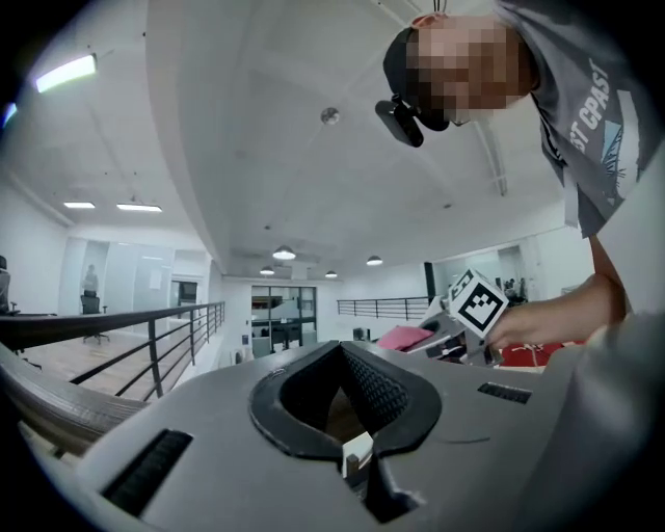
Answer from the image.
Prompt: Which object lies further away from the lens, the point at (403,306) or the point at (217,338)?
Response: the point at (403,306)

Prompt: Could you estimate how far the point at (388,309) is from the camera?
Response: 6.69 m

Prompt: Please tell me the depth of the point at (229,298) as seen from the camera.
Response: 6.44 m

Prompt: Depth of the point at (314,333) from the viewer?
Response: 8.77 m

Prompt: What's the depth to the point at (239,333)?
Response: 6.37 m

